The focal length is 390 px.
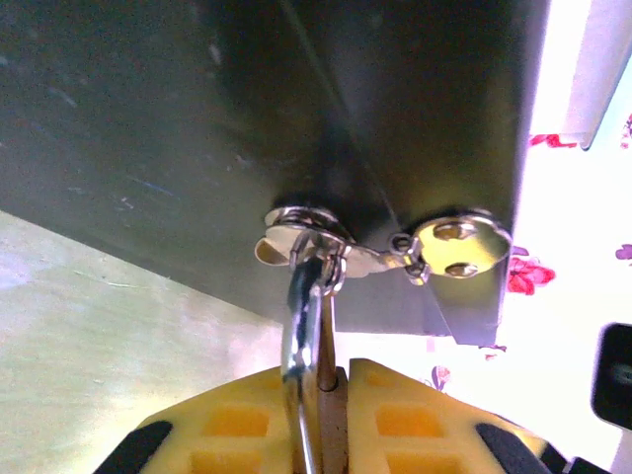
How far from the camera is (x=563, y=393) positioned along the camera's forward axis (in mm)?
565

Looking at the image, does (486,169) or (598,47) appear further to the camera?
(598,47)

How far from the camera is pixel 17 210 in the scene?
0.077 meters

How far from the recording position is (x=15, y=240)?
0.249 ft

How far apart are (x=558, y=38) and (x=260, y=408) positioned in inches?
10.82

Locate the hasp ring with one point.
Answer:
(307, 222)

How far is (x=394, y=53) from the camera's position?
0.036 metres

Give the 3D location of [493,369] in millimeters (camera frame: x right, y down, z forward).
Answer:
(280, 211, 610)

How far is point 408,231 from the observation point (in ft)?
0.217

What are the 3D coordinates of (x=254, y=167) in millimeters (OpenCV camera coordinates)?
(-9, -10, 55)

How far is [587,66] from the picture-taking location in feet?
0.804

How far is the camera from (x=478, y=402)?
604 mm

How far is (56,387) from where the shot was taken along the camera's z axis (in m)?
0.082

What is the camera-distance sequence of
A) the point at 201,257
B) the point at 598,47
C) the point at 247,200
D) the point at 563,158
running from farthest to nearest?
the point at 563,158 → the point at 598,47 → the point at 201,257 → the point at 247,200

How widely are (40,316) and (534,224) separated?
72.0cm

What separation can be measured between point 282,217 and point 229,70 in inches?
1.15

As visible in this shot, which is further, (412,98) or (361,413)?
(361,413)

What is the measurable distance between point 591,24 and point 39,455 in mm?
303
